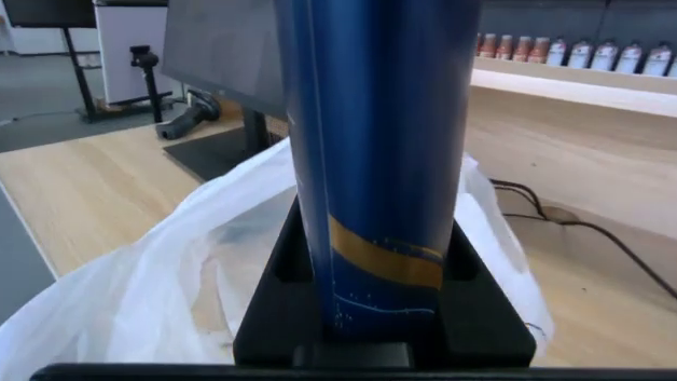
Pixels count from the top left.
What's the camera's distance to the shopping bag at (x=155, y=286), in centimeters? Around 27.3 cm.
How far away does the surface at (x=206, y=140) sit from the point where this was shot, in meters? I'd say 0.663 m.
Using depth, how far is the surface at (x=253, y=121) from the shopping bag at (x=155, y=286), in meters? Approximately 0.363 m.
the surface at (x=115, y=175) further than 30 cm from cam Yep.
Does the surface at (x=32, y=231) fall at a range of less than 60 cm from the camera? Yep.
